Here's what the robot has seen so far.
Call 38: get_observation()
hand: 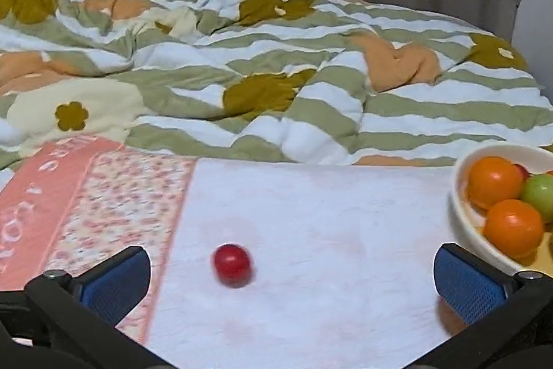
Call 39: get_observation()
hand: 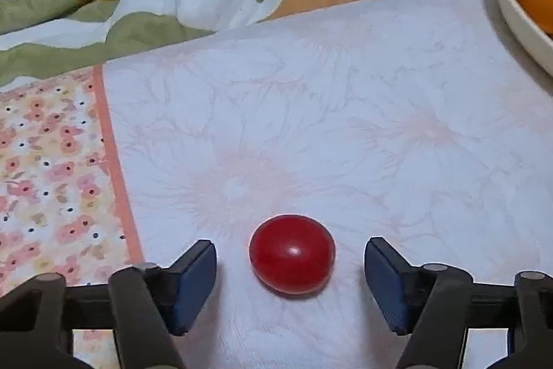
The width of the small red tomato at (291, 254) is 3.3 cm.
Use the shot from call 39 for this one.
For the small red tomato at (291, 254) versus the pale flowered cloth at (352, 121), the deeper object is the pale flowered cloth.
